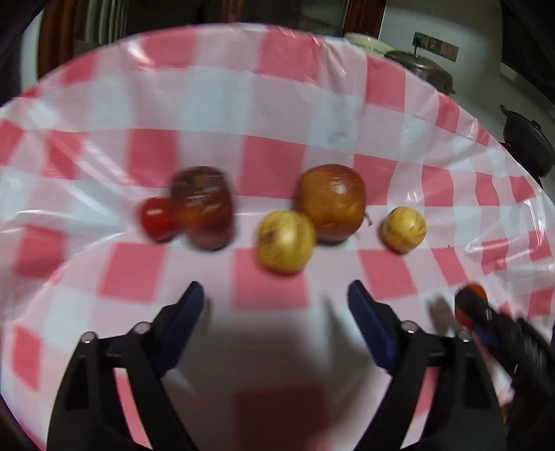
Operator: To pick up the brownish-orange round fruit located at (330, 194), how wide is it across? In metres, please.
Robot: 0.059
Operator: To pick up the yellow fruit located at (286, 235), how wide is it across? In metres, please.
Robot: 0.041
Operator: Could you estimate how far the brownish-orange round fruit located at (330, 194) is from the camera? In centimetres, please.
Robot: 15.9
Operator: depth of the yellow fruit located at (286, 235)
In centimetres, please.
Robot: 14.4
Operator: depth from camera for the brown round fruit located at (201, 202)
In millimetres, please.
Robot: 133
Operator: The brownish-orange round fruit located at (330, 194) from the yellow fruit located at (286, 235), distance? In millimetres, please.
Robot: 48
